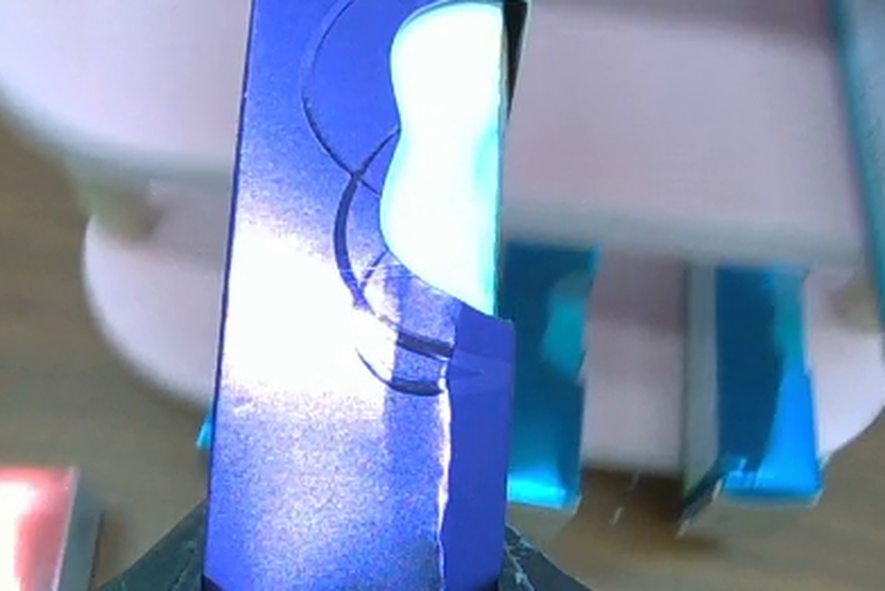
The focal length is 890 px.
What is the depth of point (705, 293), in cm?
39.4
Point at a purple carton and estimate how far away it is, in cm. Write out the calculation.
Pixel: (363, 390)
Opposite edges: (223, 331), (512, 344)
Apparent size = √((512 - 223)² + (344 - 331)²) = 289 px
Physical size ≈ 4.0 cm
Distance = focal length × physical size / apparent size = 890 × 4.0 / 289 = 12.3 cm
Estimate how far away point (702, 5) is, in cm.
27.9
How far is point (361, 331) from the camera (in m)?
0.122
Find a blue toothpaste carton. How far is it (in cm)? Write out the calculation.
Pixel: (750, 431)
Opposite edges: (686, 399), (813, 399)
Apparent size = 813 - 686 = 127 px
Physical size ≈ 5.0 cm
Distance = focal length × physical size / apparent size = 890 × 5.0 / 127 = 35.0 cm
